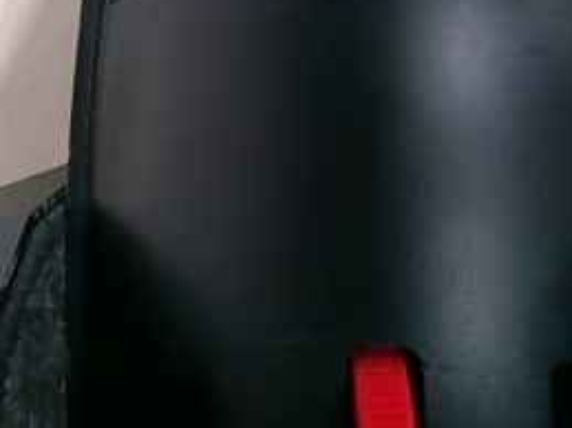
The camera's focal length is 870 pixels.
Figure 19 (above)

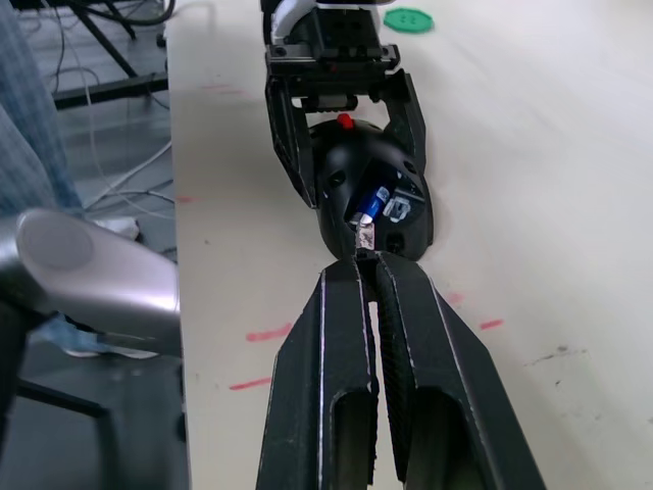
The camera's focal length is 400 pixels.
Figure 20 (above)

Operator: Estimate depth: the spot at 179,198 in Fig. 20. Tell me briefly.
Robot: The camera is 230 millimetres from the spot at 179,198 in Fig. 20.
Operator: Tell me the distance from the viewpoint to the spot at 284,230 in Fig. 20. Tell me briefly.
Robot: I'd estimate 218 millimetres.
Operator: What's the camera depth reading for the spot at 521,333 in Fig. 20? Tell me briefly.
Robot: Somewhere near 184 millimetres.
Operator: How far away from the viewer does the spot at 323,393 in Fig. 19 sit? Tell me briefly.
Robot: 74 millimetres or so.
